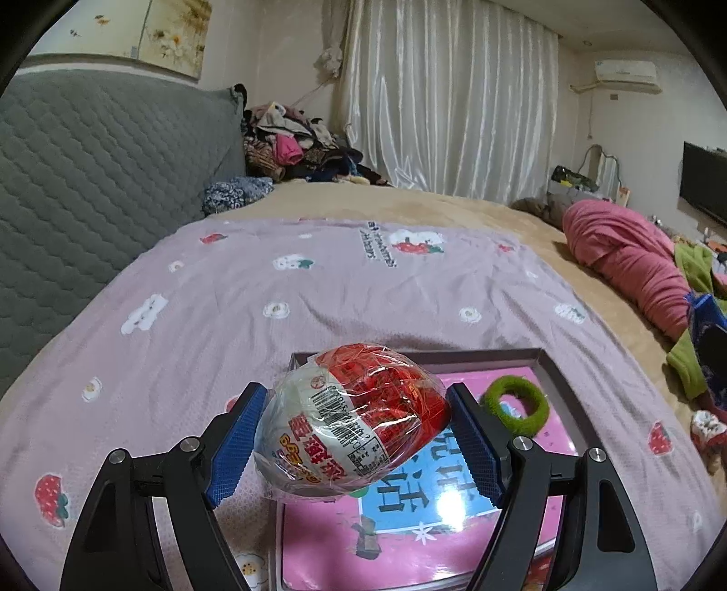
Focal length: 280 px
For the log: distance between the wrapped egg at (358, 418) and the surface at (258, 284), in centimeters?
The distance is about 37.4 centimetres.

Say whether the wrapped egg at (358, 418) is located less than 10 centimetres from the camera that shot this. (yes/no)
Yes.

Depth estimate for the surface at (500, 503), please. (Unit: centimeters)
I'd say 5.6 centimetres.

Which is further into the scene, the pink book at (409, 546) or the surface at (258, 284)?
The more distant is the surface at (258, 284).

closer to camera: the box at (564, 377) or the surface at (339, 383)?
The surface at (339, 383) is closer to the camera.

